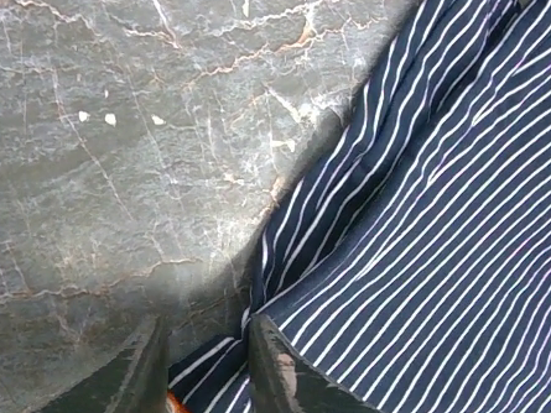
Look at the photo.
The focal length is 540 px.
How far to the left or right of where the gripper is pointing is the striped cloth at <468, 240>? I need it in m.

From here, 0.104 metres to the right.

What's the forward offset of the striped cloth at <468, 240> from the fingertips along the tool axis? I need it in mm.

60 millimetres.

